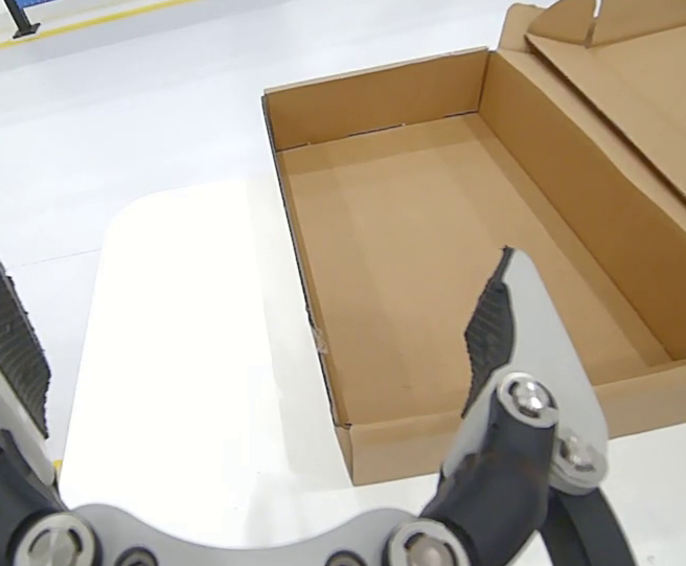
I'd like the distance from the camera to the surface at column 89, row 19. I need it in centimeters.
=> 236.2 cm
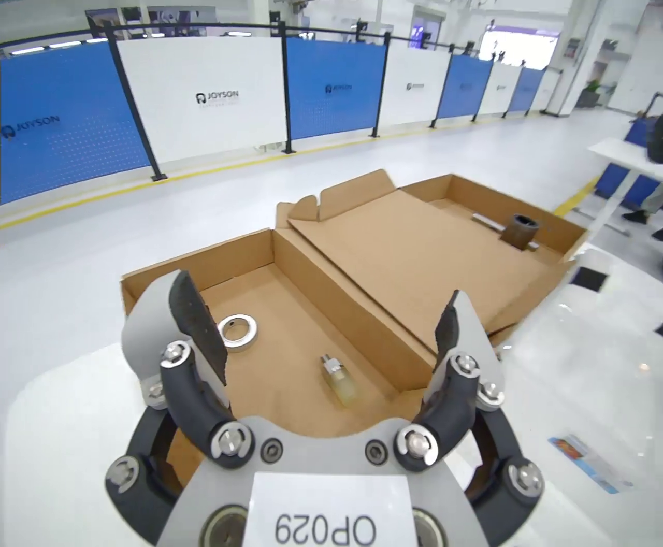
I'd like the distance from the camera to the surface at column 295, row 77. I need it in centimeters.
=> 252.2 cm
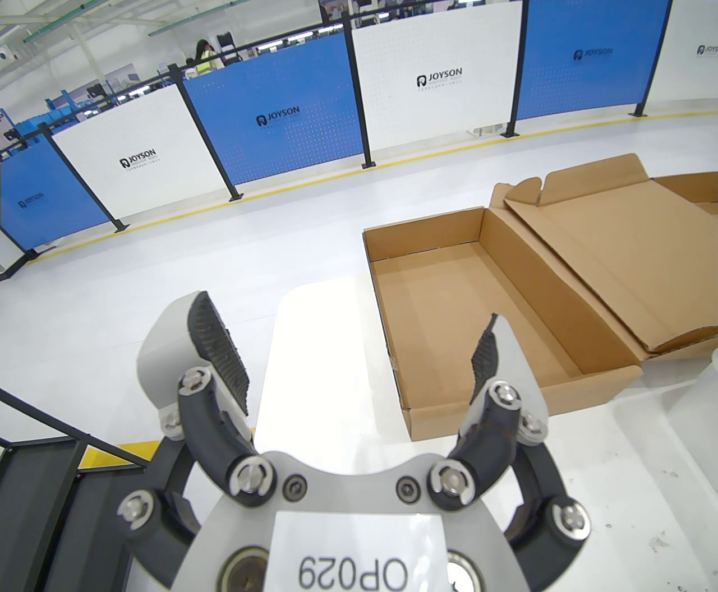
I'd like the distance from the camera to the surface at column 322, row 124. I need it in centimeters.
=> 254.1 cm
